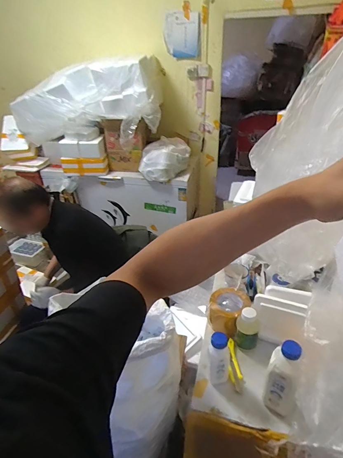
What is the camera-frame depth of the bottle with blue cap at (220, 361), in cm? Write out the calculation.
Edge pixels: (217, 331), (219, 384)
True size across the line of sight ~ 13.2 cm
Size in the image = sqrt((219 - 217)**2 + (384 - 331)**2) = 53 px
Focal length ~ 290 px
Distance = focal length * true size / size in the image = 290 * 13.2 / 53 = 72.2 cm
